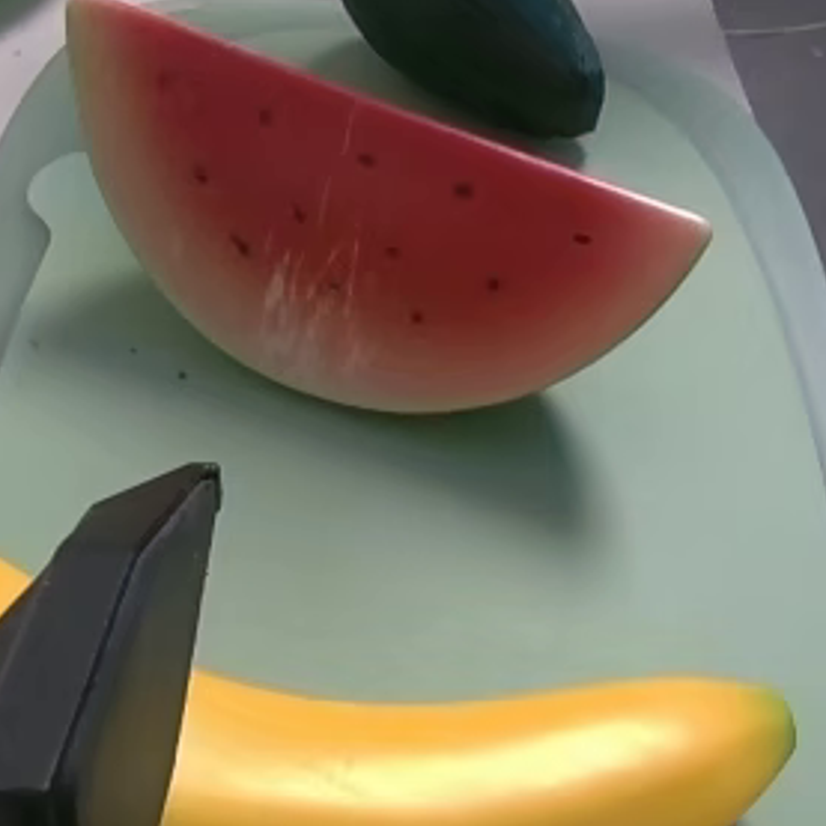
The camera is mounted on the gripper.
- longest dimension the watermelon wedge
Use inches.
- Looks like 4.6 in.
